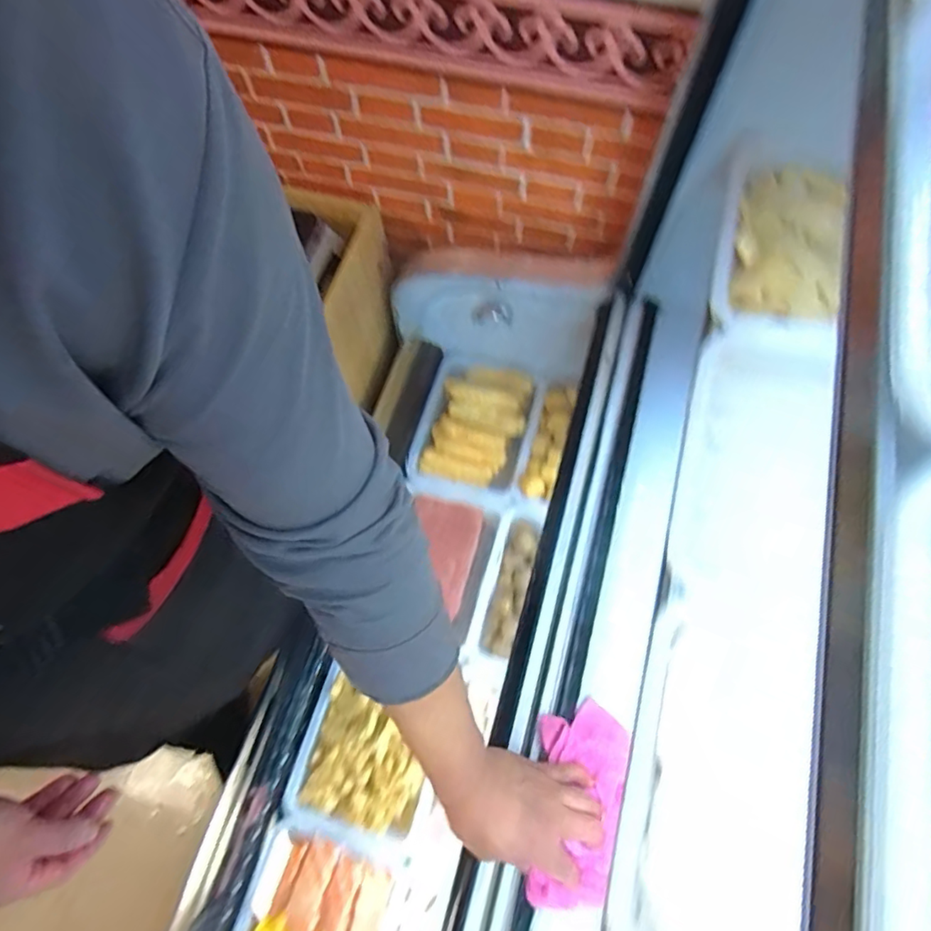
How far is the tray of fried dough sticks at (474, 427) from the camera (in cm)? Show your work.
Edges: (493, 367), (460, 485)
Actual span ≈ 20.5 cm
Span in pixels = √((493 - 460)² + (485 - 367)²) = 123 px
Focal length ≈ 560 px
Distance = focal length · actual span / span in pixels = 560 · 20.5 / 123 = 93.3 cm
